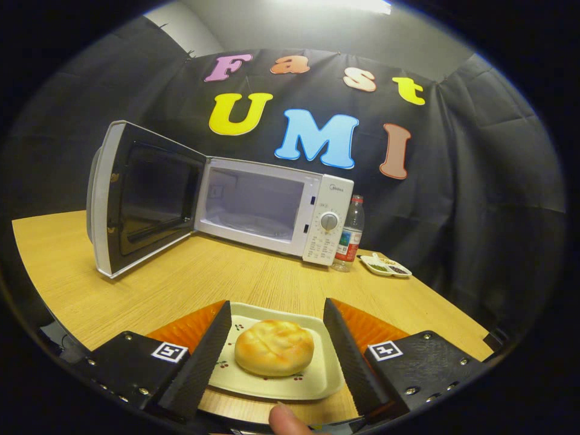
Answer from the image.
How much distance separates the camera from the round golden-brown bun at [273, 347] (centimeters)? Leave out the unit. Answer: 12.4
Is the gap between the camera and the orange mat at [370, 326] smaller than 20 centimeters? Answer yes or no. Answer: Yes.
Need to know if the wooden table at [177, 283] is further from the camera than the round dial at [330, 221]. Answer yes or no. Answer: No.
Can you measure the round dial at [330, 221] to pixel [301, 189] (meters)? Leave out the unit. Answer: 0.118
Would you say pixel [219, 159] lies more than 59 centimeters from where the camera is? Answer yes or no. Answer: No.
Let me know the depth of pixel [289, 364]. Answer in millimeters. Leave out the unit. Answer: 111
